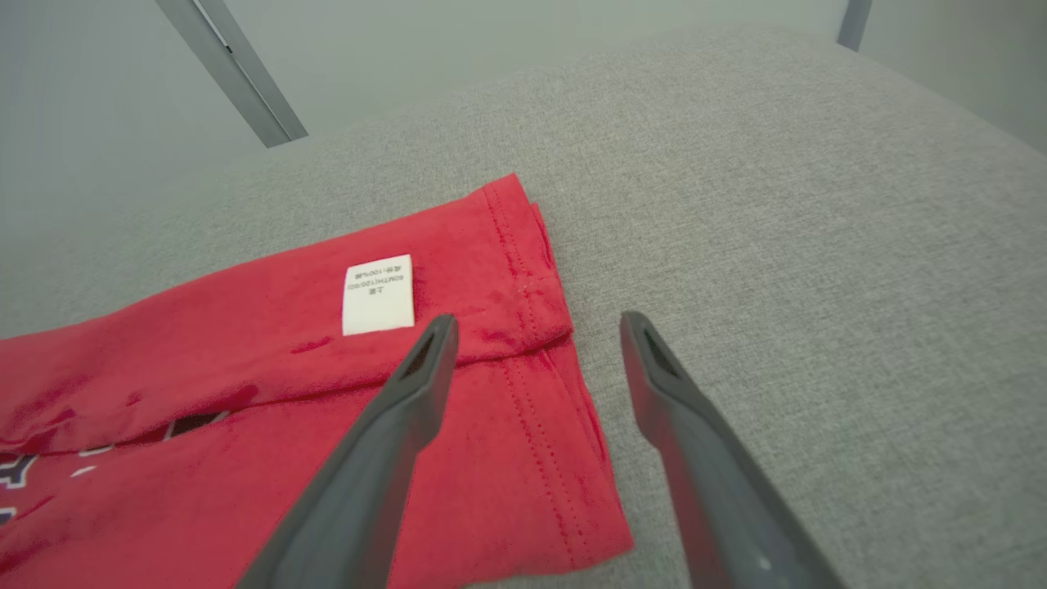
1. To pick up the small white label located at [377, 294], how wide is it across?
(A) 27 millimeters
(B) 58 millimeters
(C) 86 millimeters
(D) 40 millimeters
(A)
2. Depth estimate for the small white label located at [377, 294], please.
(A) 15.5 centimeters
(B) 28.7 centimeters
(A)
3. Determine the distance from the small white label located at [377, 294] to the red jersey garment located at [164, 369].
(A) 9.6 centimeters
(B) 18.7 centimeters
(A)
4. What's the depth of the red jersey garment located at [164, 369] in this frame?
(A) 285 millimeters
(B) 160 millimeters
(B)
